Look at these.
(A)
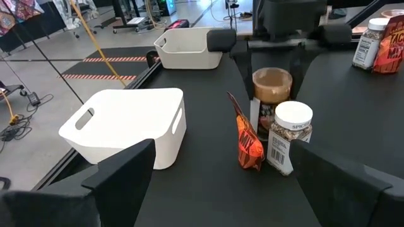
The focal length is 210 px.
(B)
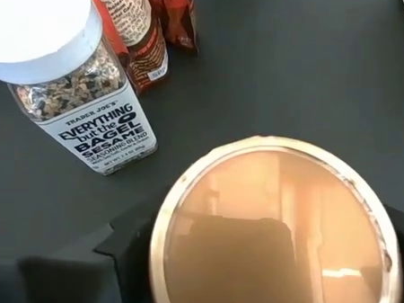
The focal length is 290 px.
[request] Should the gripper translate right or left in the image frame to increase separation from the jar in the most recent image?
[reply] Right.
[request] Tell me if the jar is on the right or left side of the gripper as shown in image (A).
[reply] Right.
